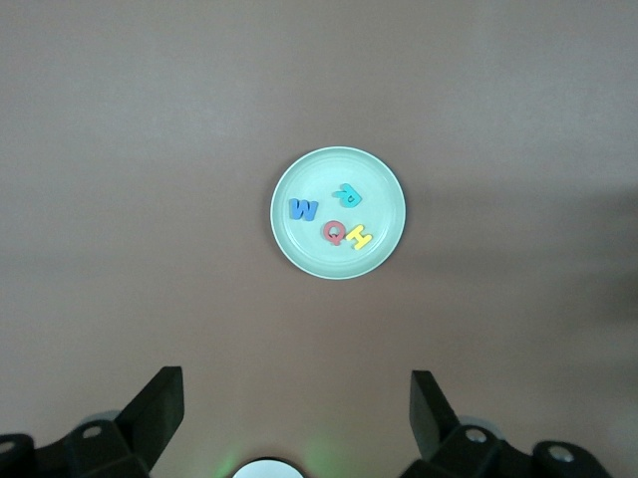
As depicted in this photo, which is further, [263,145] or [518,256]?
[518,256]

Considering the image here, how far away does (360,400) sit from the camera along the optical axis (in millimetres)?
663

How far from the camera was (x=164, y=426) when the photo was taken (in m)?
0.133

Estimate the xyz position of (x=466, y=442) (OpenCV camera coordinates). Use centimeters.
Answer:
(3.8, 5.3, 10.2)

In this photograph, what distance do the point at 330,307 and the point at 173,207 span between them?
29.0 cm

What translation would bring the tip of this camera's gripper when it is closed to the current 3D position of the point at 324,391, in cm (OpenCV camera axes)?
(1.4, 19.2, 49.4)

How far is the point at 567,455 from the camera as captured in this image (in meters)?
0.094

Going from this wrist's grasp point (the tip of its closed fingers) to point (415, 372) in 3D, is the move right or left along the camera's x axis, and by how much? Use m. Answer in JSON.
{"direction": "right", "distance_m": 0.046}

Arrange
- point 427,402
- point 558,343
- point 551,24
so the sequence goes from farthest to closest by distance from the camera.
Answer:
point 558,343 > point 551,24 > point 427,402

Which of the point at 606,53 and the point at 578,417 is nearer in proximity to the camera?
the point at 606,53

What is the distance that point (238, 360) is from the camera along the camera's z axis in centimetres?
64.5

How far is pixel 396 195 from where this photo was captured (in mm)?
573

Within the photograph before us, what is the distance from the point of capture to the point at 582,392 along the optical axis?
66.5cm

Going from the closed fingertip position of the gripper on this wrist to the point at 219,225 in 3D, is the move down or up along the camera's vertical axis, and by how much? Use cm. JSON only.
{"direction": "up", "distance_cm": 9.0}

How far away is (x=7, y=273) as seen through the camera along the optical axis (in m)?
0.606

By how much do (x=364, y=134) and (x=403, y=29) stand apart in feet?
0.501

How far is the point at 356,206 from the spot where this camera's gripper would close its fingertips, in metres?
0.444

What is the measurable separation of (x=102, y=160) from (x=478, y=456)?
0.625 meters

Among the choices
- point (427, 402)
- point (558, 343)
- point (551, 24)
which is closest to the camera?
point (427, 402)

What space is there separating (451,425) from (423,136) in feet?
1.696

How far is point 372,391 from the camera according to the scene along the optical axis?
660 mm

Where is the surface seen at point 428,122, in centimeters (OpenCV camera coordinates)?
(15.6, -17.7, 56.8)

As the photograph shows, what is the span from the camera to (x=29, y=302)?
0.618 metres

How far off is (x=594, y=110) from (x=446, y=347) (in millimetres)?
428

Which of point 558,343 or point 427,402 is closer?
point 427,402

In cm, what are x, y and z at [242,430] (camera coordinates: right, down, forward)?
(-13.8, 32.7, 67.0)
